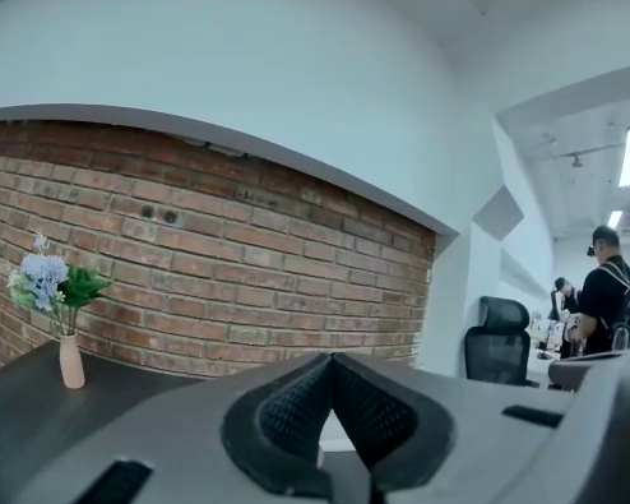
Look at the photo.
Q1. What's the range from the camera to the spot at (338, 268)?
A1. 65.1 centimetres

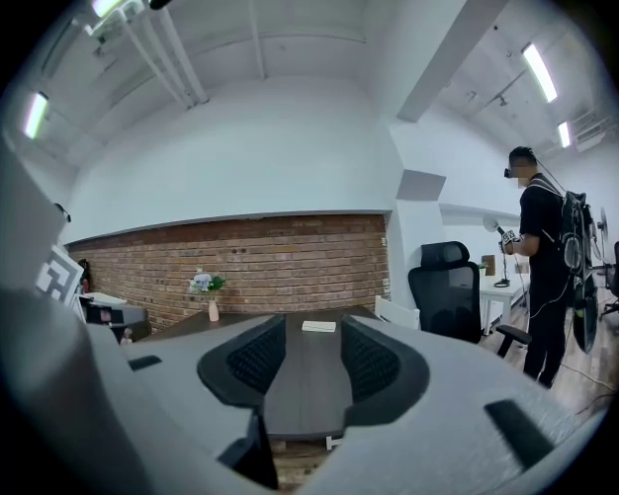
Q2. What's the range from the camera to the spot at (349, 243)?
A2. 104.7 centimetres

